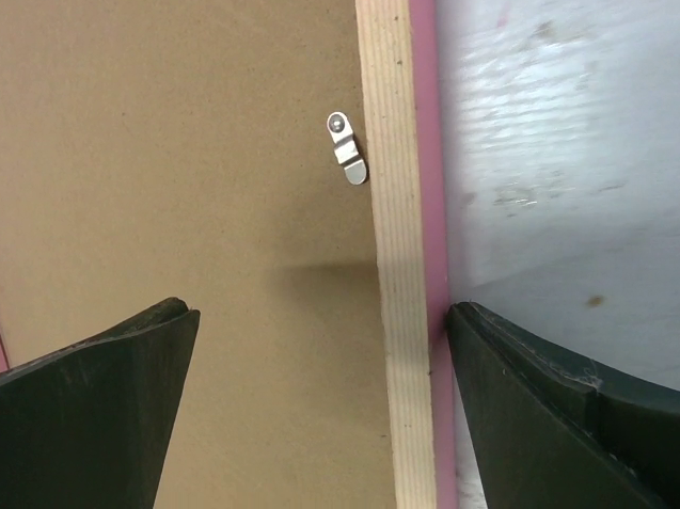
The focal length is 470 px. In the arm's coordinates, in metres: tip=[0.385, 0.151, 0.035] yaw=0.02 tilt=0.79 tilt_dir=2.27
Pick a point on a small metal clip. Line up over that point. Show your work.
Small metal clip: pixel (349, 157)
Spot straight below the gripper: (353, 288)
Offset right in the picture ≈ -0.002 m
Offset up in the picture ≈ 0.047 m
Picture right, in the arm's axes = (cos(yaw), sin(yaw)) = (cos(0.02), sin(0.02)) = (1.000, 0.020)
Picture up, in the arm's axes = (-sin(yaw), cos(yaw)) = (-0.020, 1.000)
Move = offset right * picture right + offset up * picture up = -0.002 * (1.000, 0.020) + 0.047 * (-0.020, 1.000) = (-0.003, 0.047) m
Target = tip + move = (0.385, 0.151) + (-0.003, 0.047) = (0.382, 0.198) m
Distance to move = sqrt((-0.003)^2 + 0.047^2) = 0.047 m
Lined up before moving (within 0.02 m)? 0.047 >= 0.02, so no
